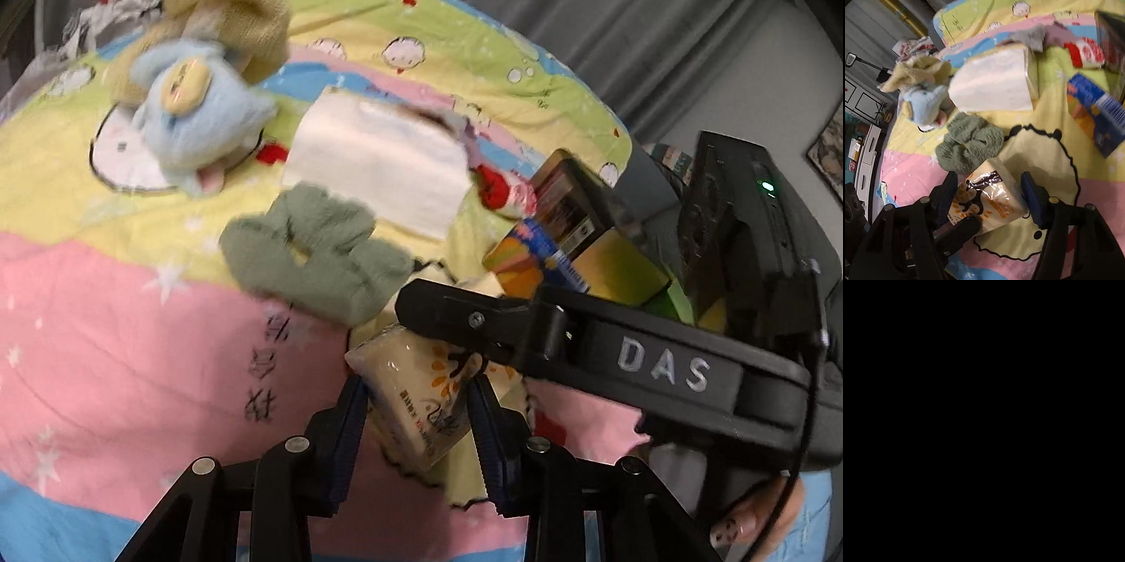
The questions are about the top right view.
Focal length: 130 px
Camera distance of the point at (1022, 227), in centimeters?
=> 10.4 cm
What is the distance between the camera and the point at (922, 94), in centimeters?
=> 19.0 cm
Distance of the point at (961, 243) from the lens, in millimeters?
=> 77 mm
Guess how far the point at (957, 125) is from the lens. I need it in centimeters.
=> 16.6 cm
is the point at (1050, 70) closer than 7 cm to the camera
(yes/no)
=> no
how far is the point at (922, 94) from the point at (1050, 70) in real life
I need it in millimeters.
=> 204 mm
